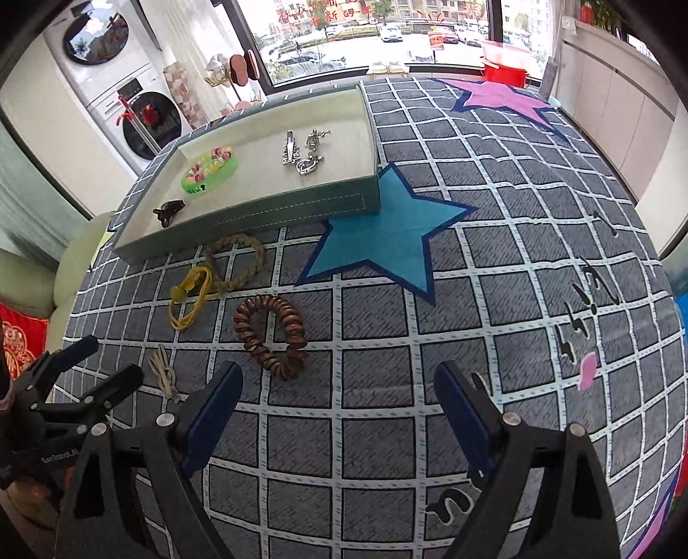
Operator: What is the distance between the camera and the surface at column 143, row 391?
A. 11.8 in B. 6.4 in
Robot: B
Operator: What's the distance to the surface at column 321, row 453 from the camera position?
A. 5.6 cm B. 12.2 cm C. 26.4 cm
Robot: B
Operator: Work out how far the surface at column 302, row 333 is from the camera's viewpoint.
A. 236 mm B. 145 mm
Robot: B
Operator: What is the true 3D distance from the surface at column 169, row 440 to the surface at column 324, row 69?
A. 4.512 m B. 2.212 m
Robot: B
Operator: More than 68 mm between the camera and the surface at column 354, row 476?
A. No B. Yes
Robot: B
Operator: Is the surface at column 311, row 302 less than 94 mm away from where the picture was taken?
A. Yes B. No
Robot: B
